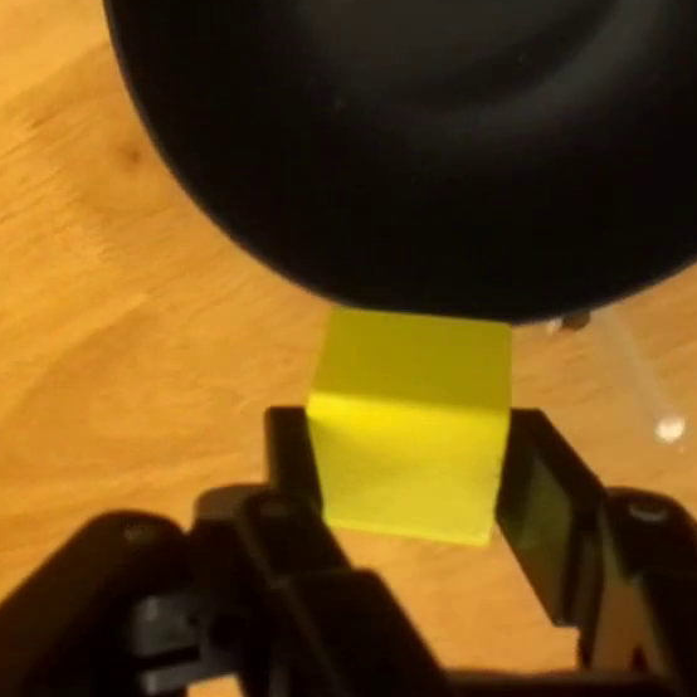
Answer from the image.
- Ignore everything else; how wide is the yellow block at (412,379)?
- 34 mm
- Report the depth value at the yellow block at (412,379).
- 161 mm
